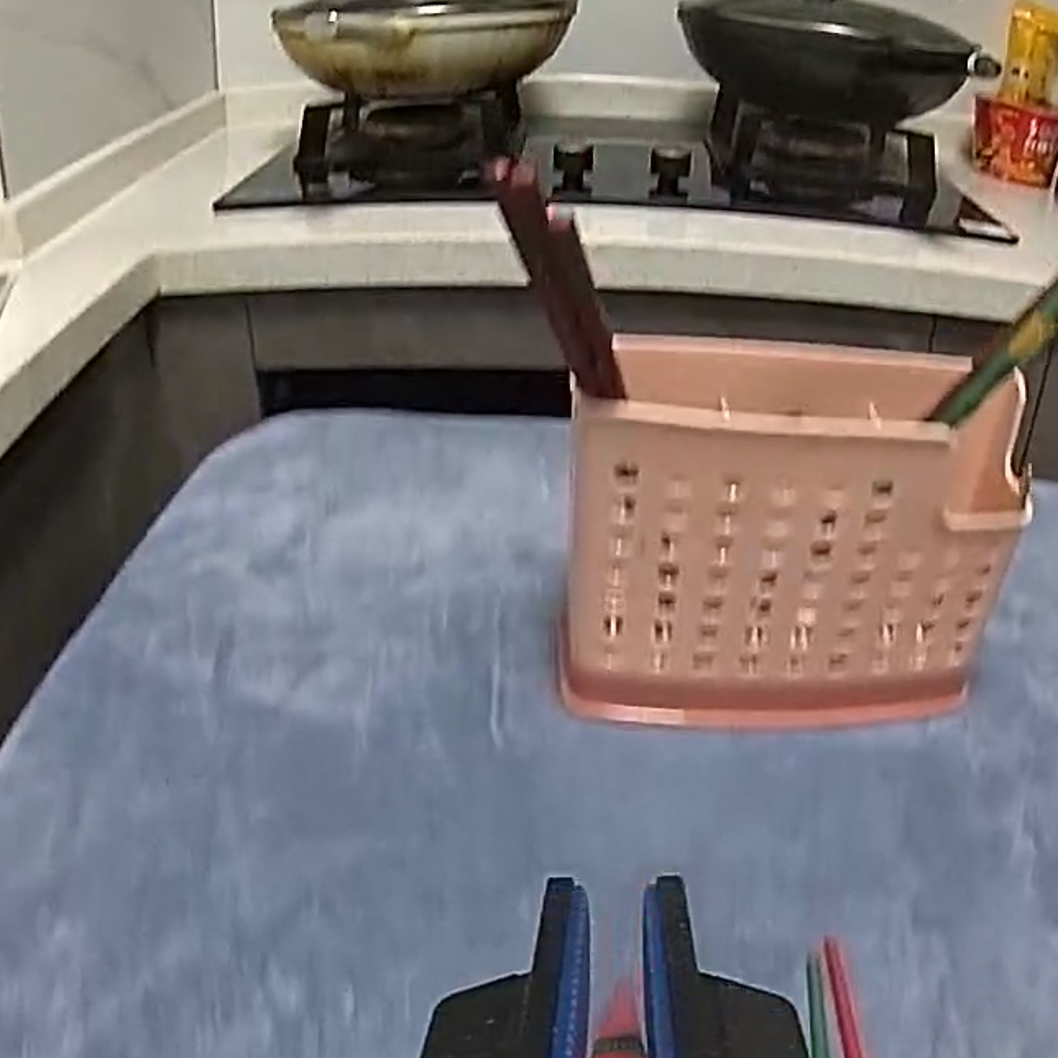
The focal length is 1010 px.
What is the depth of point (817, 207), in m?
0.88
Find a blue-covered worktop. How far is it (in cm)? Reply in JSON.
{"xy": [219, 761], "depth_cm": 39.1}
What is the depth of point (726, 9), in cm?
86.2
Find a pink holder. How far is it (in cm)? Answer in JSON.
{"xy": [784, 547], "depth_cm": 37.4}
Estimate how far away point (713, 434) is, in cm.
33.8
